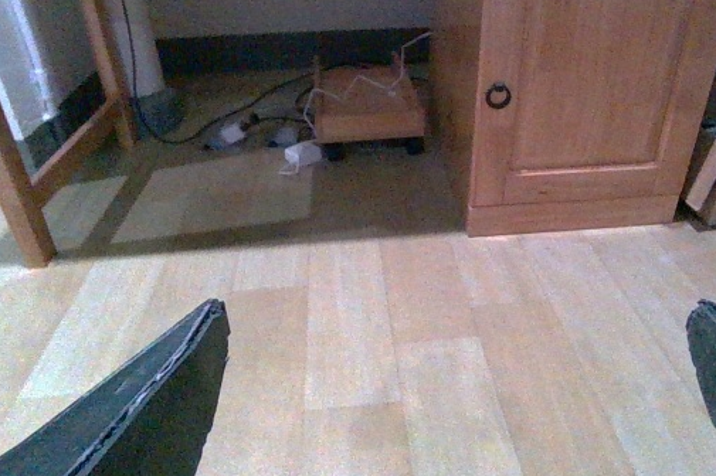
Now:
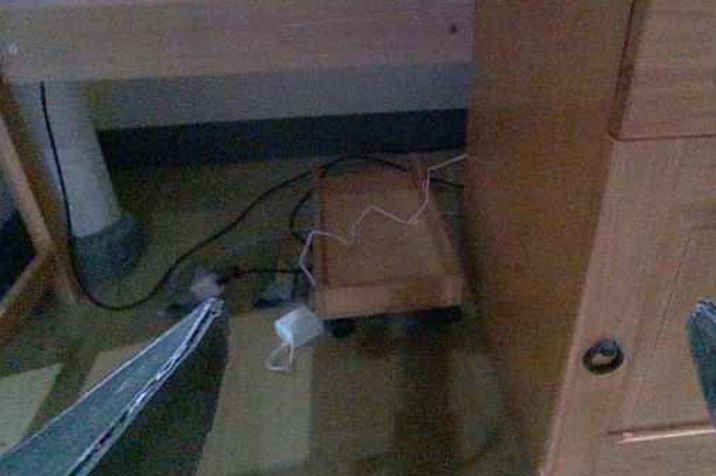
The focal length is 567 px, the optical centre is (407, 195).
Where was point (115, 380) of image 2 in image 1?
on the gripper
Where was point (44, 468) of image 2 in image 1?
on the gripper
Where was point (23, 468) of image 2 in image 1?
on the gripper
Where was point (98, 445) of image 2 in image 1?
on the gripper
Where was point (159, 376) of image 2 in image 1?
on the gripper
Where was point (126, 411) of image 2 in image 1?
on the gripper
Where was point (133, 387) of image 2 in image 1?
on the gripper
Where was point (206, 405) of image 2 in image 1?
on the gripper
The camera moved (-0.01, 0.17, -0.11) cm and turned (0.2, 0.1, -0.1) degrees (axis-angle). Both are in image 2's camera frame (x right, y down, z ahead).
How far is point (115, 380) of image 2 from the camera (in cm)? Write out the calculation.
In image 1: it moves with the camera, so can't triangulate
Estimated depth: about 7.8 cm
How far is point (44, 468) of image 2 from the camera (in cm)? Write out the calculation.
In image 1: it moves with the camera, so can't triangulate
Estimated depth: about 6.3 cm
